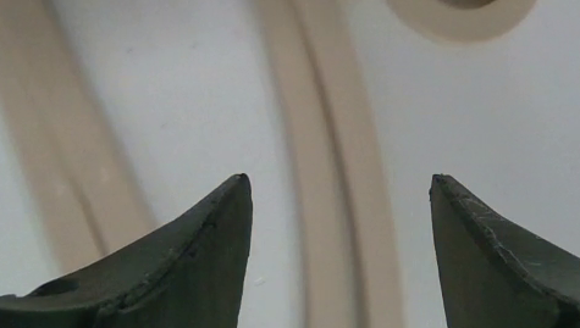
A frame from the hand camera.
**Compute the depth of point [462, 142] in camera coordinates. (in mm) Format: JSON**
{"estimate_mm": 225}

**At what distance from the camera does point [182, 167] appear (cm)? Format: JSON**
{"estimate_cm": 21.1}

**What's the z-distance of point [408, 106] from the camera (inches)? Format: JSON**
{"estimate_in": 8.7}

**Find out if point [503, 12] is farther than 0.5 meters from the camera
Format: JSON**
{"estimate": false}

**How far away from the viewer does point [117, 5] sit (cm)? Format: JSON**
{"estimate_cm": 20.2}

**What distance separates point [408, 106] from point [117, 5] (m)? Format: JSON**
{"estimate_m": 0.122}

